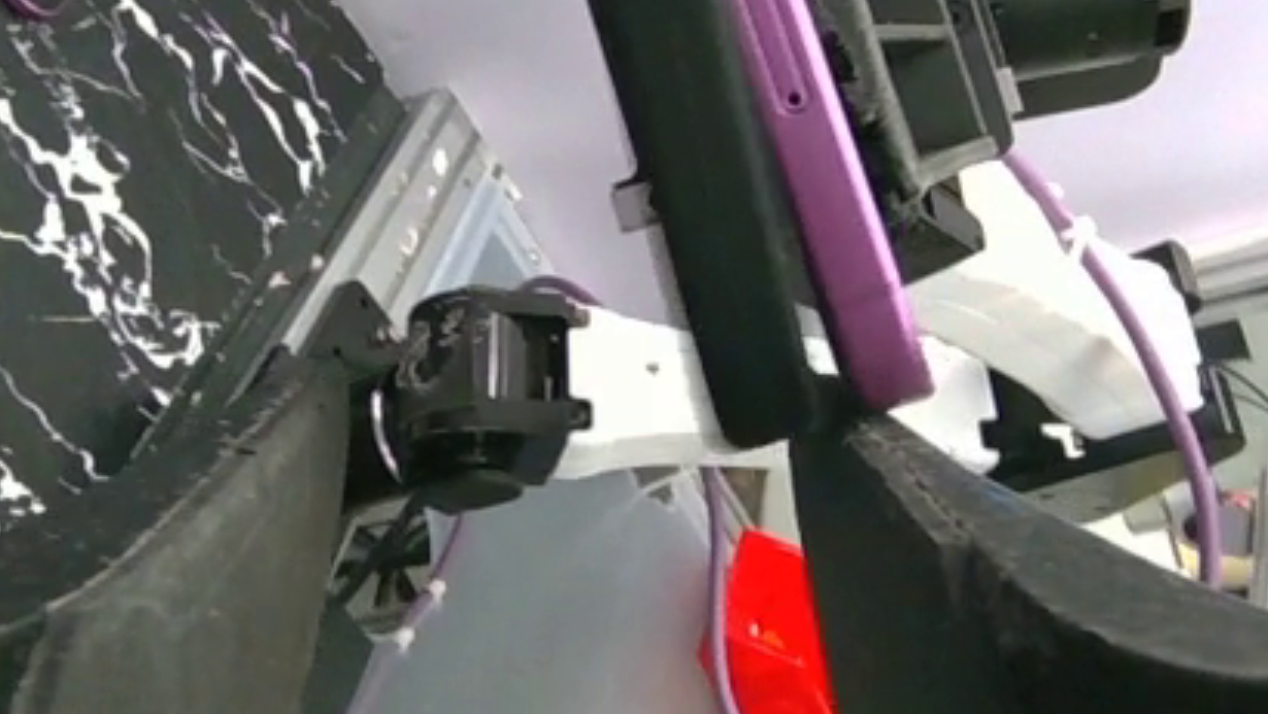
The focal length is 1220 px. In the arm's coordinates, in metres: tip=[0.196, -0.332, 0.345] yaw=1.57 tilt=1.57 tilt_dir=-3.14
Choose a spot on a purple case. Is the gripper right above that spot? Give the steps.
Purple case: pixel (855, 267)
Going straight down, the gripper lands: left of the image
Error right in the image ≈ -0.018 m (measured parallel to the ground, though from here the point appears right of the landing spot)
Error up in the image ≈ -0.011 m
Image right, in the arm's axes = (cos(yaw), sin(yaw)) = (cos(1.57), sin(1.57)) = (0.001, 1.000)
Image up, in the arm's axes = (-sin(yaw), cos(yaw)) = (-1.000, 0.001)
Move = error right × image right + error up × image up = -0.018 × (0.001, 1.000) + (-0.011) × (-1.000, 0.001) = (0.011, -0.018) m
Goal = tip + move = (0.196, -0.332) + (0.011, -0.018) = (0.207, -0.350) m
Distance to move = √(0.011² + (-0.018)²) = 0.021 m
Lined up (within 0.02 m)? 0.021 ≥ 0.02, so no
